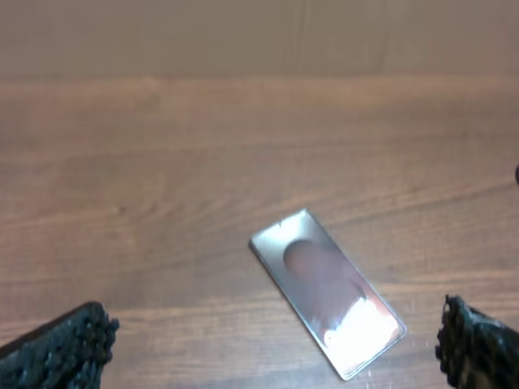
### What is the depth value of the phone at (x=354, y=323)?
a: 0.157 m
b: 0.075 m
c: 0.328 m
c

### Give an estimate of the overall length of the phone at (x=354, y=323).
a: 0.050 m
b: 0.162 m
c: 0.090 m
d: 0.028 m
b

